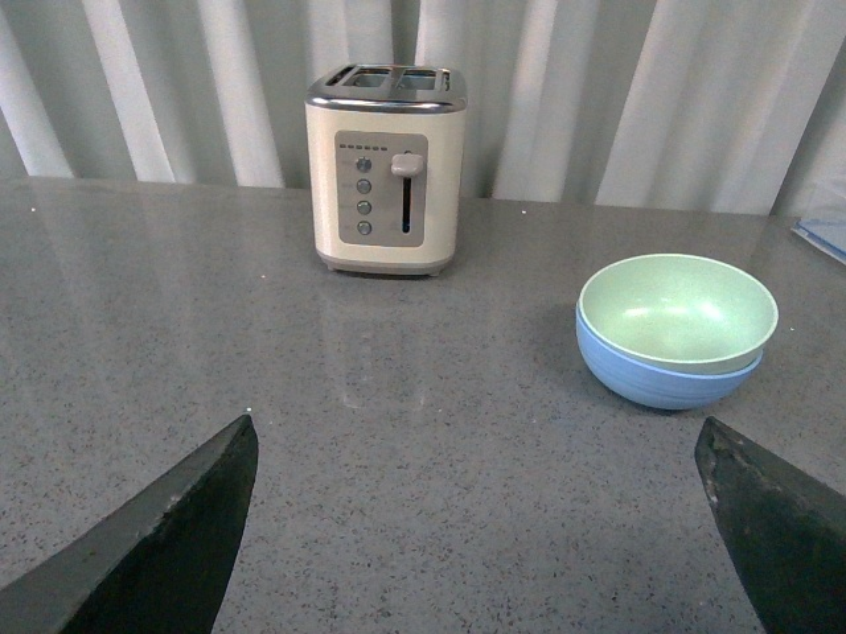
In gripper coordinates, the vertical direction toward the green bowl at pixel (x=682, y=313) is down.
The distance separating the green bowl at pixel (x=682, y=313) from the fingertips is 410 mm.
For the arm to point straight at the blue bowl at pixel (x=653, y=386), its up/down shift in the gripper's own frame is 151 mm down.
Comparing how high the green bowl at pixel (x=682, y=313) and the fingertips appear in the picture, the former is higher.
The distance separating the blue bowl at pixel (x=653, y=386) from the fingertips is 306 mm.
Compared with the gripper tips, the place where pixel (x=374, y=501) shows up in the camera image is lower.
